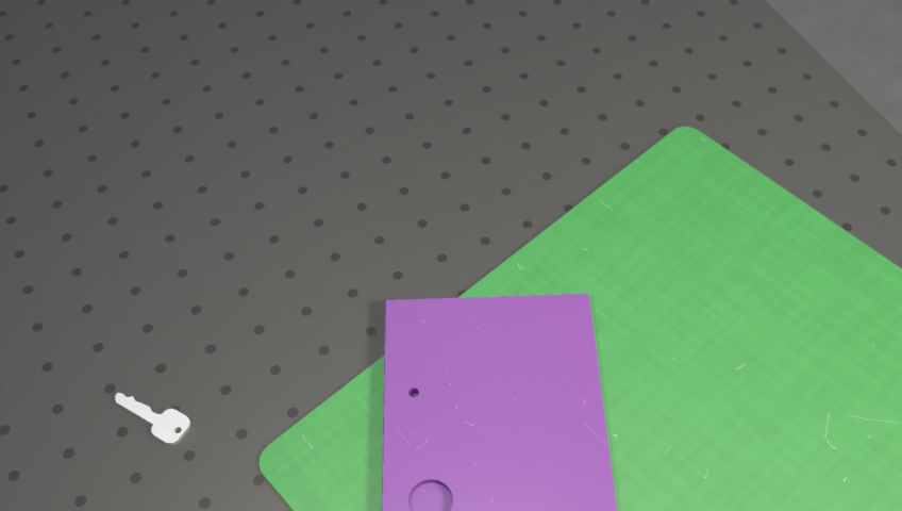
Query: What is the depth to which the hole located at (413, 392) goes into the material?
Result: 0.7cm
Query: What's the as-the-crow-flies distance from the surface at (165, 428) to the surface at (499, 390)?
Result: 18.9cm
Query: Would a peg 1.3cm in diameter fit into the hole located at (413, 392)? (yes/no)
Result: No
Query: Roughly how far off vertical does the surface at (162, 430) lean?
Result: 89 deg
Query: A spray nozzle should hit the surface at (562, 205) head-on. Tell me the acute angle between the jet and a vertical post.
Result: 1 deg
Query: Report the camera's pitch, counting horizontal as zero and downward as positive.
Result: 54 deg
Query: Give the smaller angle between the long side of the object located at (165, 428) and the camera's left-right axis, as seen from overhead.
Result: 30 deg
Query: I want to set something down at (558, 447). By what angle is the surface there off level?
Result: 0 deg
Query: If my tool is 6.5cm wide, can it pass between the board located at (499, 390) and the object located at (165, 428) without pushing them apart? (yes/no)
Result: Yes
